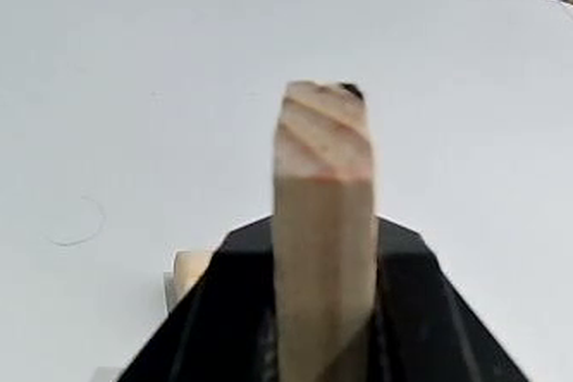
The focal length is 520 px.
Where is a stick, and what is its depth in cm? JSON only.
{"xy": [322, 222], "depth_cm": 6.2}
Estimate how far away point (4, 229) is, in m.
0.223
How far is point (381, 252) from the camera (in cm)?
7.5
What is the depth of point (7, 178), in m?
0.241
